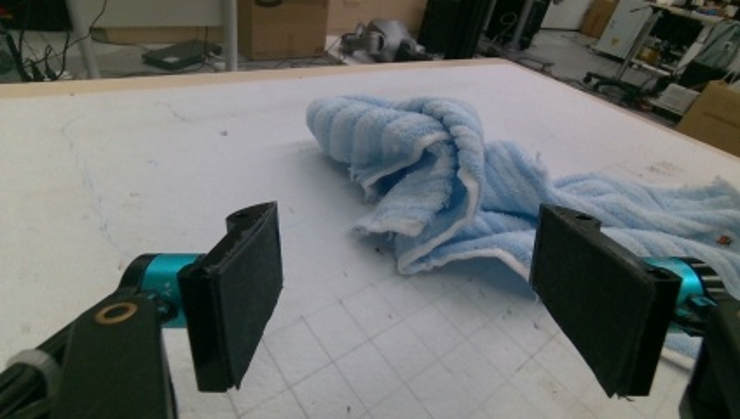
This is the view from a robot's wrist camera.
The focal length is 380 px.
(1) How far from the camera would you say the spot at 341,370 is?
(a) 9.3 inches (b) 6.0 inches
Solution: (b)
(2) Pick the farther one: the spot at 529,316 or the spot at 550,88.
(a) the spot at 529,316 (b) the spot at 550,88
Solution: (b)
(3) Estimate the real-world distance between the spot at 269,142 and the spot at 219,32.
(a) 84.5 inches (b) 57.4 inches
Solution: (a)
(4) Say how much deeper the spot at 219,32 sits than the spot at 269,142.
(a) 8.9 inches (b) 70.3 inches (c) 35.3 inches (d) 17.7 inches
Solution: (b)
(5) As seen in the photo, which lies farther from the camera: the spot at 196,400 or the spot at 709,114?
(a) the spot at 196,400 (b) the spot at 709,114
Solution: (b)
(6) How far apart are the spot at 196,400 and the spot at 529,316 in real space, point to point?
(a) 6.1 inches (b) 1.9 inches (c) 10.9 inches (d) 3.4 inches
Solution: (a)
